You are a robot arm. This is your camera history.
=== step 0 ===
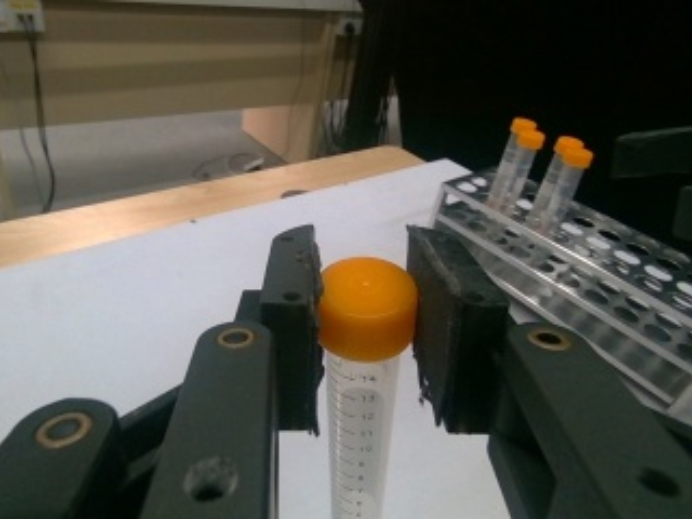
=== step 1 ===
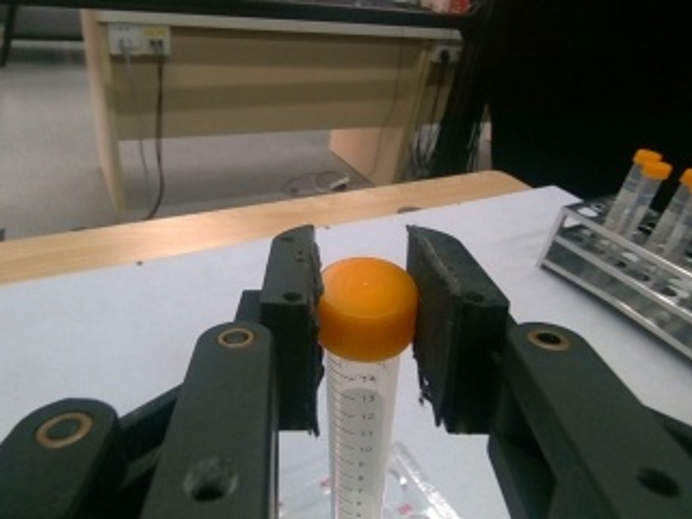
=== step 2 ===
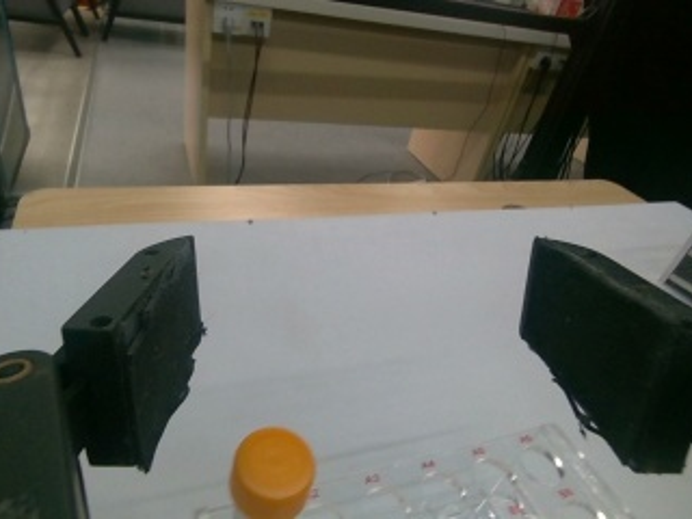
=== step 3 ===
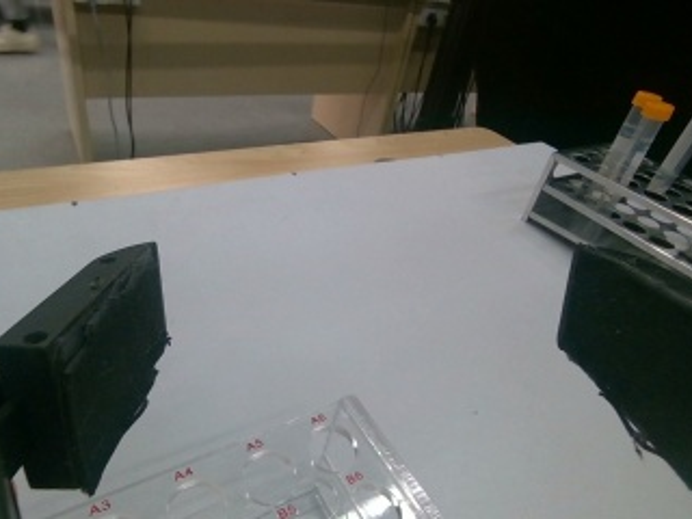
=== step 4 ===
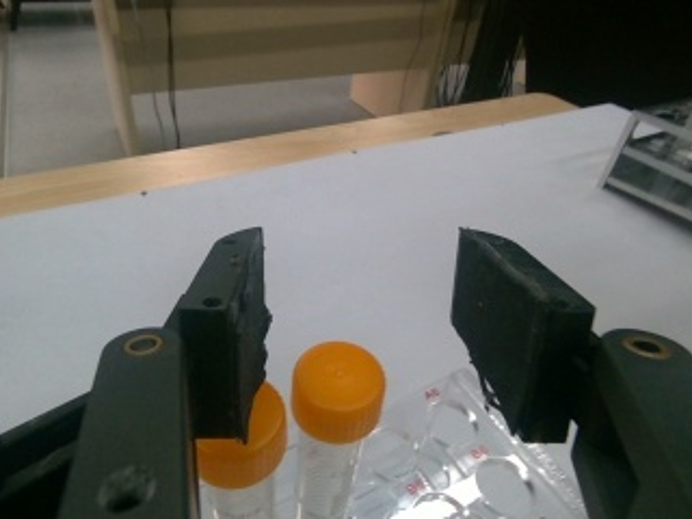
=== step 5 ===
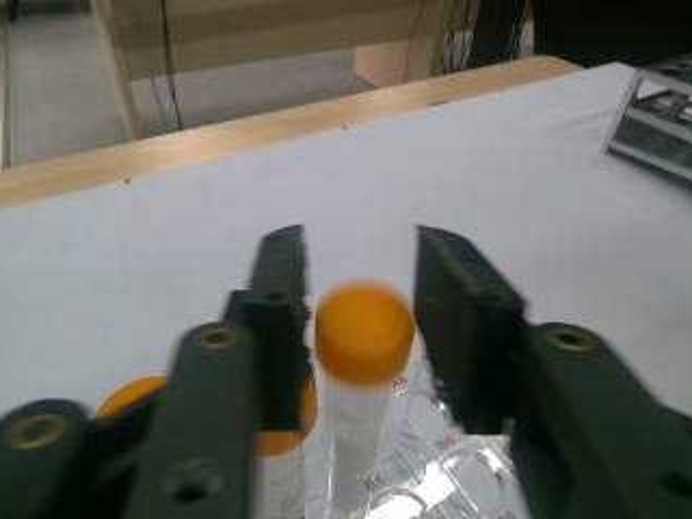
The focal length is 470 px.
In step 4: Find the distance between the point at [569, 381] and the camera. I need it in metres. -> ~0.080 metres
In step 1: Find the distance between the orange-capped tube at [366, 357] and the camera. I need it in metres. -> ~0.088 metres
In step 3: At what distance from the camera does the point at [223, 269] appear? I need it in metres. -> ~0.330 metres
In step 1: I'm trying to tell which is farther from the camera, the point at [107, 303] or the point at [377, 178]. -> The point at [377, 178]
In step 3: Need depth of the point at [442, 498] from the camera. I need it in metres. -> ~0.229 metres
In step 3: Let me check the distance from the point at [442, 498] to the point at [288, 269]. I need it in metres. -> ~0.182 metres
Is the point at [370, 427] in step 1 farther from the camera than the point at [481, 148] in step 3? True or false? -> False
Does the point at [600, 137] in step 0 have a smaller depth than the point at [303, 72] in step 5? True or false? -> True
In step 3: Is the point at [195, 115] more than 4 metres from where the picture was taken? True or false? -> False
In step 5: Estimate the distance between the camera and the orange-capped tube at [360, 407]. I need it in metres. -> ~0.101 metres
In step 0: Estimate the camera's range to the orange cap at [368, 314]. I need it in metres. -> ~0.085 metres
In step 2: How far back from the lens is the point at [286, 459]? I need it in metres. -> ~0.117 metres
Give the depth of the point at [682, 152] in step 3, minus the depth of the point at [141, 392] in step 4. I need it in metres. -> 0.357 metres
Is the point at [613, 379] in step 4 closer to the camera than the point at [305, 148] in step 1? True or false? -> True
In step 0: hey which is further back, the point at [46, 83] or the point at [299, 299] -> The point at [46, 83]
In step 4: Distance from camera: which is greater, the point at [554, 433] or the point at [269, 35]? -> The point at [269, 35]
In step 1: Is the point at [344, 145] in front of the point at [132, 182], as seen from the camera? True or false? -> False
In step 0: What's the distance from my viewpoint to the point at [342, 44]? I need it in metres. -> ~1.780 metres
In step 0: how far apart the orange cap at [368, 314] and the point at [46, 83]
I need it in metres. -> ~1.545 metres
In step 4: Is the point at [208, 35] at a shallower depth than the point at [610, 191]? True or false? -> False
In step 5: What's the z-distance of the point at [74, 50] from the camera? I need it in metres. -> ~2.538 metres
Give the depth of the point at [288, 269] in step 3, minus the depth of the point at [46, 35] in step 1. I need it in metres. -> -2.881 metres
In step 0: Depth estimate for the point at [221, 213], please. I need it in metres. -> ~0.510 metres
